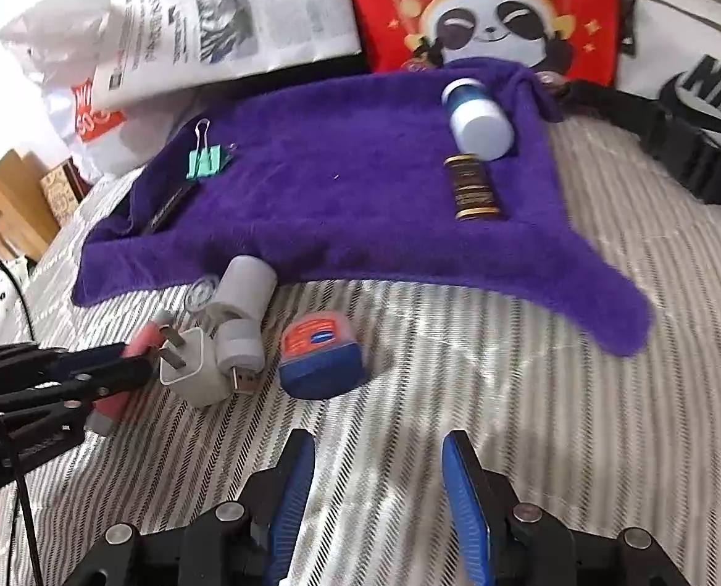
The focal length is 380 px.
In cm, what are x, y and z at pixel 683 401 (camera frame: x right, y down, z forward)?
(13.9, 4.1, 11.4)

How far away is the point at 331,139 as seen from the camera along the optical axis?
0.970ft

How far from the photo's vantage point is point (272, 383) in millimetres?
173

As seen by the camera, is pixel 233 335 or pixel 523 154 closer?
pixel 233 335

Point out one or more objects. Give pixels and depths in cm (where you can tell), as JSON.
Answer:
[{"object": "striped bedspread", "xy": [618, 449], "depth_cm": 11.3}, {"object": "white charger plug", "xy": [192, 365], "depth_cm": 15.9}, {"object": "white cylinder", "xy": [245, 288], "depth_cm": 18.1}, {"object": "newspaper", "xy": [235, 16]}]

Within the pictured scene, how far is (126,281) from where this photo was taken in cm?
24.7

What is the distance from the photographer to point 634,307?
0.127 m

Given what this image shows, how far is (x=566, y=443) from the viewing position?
0.400 ft

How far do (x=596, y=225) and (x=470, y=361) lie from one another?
117 millimetres

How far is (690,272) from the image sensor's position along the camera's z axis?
150mm

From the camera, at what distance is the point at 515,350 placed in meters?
0.151

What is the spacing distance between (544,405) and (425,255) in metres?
0.082

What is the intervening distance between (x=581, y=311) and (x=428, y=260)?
0.235 feet

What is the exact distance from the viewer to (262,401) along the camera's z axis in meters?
0.168

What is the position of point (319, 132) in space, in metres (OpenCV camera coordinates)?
(-0.036, -0.141, 0.310)

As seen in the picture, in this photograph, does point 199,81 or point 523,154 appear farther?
point 199,81

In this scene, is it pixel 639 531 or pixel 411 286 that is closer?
pixel 639 531

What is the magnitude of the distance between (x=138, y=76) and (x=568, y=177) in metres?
0.384
